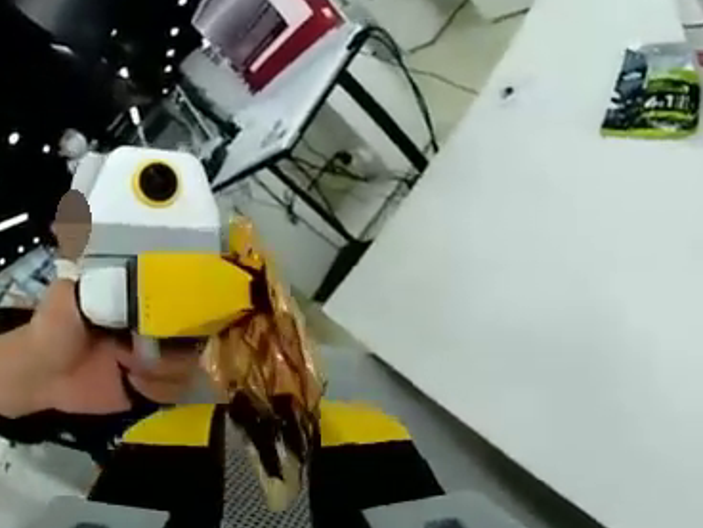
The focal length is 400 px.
- In this picture, how far from the camera is the point at <281, 87> in meters?
- Maybe 0.66m.
- What distance separates the point at <279, 192> from the camera in meters?
- The depth is 1.76m.
- Guess how far the point at <319, 282> is from the lens. Answer in meters.
- Looks like 2.04m.
- Pick the nearer of the point at <409, 52> and the point at <128, 385>.
- The point at <128, 385>, it seems.
- need distance the point at <279, 192> to the point at <463, 88>
Answer in meters.
- They're about 1.46m apart.
- Of the point at <463, 88> and the point at <20, 270>, which one is farther from the camera?
- The point at <20, 270> is the more distant one.
